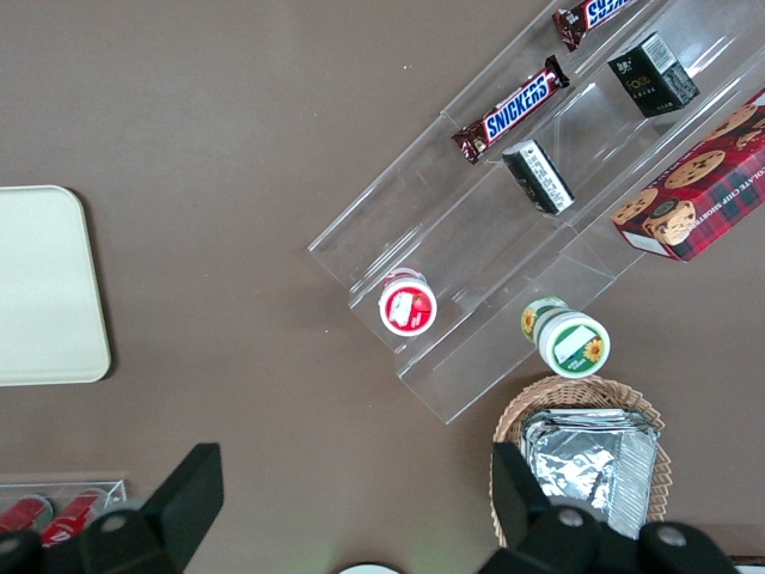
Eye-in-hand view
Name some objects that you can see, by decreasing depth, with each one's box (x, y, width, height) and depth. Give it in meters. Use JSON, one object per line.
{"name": "wicker basket", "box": [491, 375, 181, 171], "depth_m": 0.619}
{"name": "clear plastic tray", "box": [310, 0, 455, 422], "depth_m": 0.590}
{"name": "silver foil package", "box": [521, 409, 139, 129], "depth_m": 0.584}
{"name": "chocolate bar", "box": [452, 56, 117, 108], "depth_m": 0.478}
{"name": "white yogurt bottle", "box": [379, 268, 58, 69], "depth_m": 0.407}
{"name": "chocolate bar", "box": [502, 140, 72, 75], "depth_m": 0.401}
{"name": "white yogurt bottle", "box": [521, 297, 90, 82], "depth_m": 0.371}

